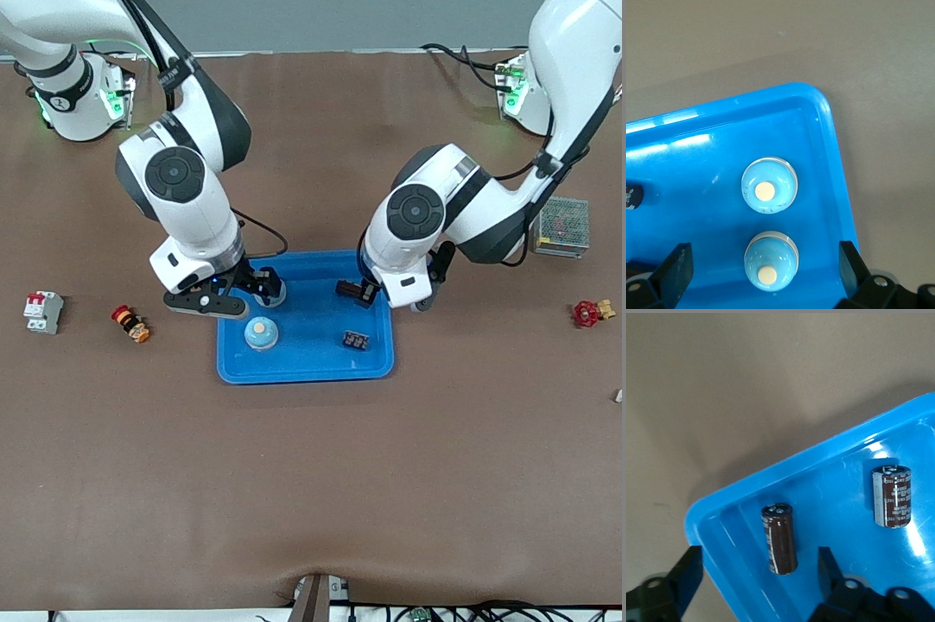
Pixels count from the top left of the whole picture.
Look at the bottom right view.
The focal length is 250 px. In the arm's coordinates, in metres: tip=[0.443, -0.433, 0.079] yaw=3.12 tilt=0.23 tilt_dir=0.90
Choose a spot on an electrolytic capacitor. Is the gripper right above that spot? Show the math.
Electrolytic capacitor: pixel (781, 538)
Going straight down, the gripper lands at: (772, 524)
Gap right in the picture ≈ 0.007 m
Gap up in the picture ≈ -0.013 m
Picture right, in the arm's axes = (cos(yaw), sin(yaw)) = (cos(3.12), sin(3.12)) = (-1.000, 0.022)
Picture up, in the arm's axes = (-sin(yaw), cos(yaw)) = (-0.022, -1.000)
Move = gap right × picture right + gap up × picture up = 0.007 × (-1.000, 0.022) + (-0.013) × (-0.022, -1.000) = (-0.007, 0.013) m
New position = tip + move = (0.443, -0.433) + (-0.007, 0.013) = (0.436, -0.420) m
Length of the move = √((-0.007)² + 0.013²) = 0.015 m
Lined up (within 0.02 m)? 0.015 < 0.02, so yes
